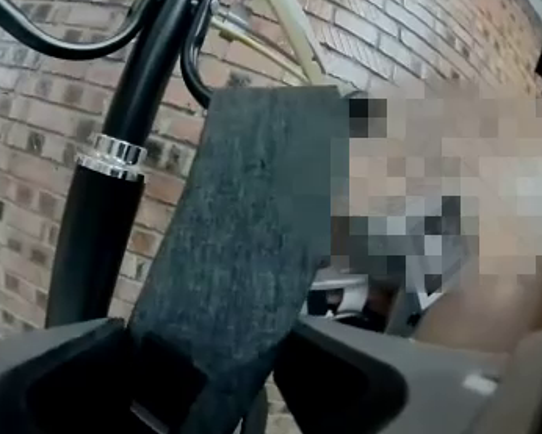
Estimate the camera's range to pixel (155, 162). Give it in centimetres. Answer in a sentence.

From the viewpoint of this photo, pixel (155, 162) is 39.4 cm away.

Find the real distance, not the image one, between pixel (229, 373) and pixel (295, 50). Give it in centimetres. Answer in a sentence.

From pixel (229, 373) to pixel (295, 50) it is 33.2 cm.

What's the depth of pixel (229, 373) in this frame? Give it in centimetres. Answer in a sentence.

Pixel (229, 373) sits 6.9 cm from the camera.

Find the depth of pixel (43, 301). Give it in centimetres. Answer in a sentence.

In camera coordinates, pixel (43, 301) has a depth of 37.1 cm.

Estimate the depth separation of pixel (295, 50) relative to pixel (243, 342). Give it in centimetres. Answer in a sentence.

Along the optical axis, pixel (295, 50) is offset behind pixel (243, 342) by 19.9 cm.

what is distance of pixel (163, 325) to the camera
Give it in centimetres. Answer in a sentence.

The depth of pixel (163, 325) is 6.9 cm.

